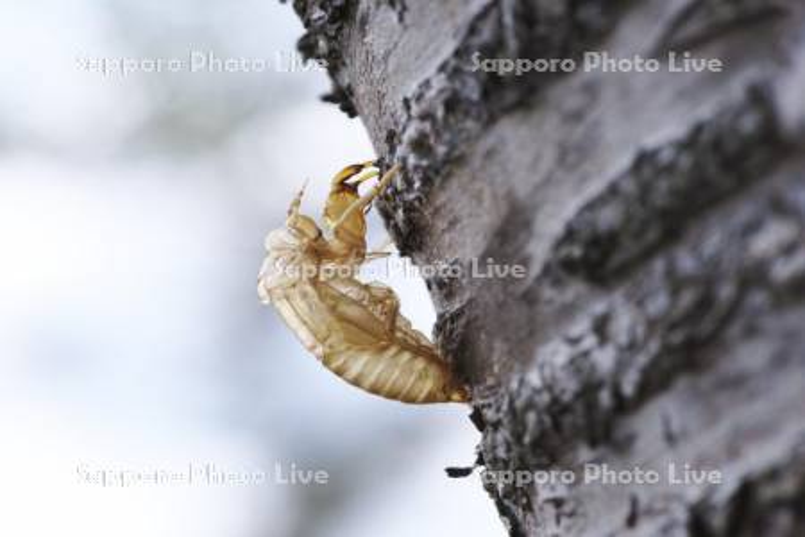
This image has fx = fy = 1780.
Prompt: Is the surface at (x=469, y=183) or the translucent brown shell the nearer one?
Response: the surface at (x=469, y=183)

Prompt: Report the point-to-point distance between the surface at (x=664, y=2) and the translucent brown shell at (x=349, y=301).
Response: About 0.076 meters.

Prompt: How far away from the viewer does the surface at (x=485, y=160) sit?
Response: Maybe 0.145 meters.

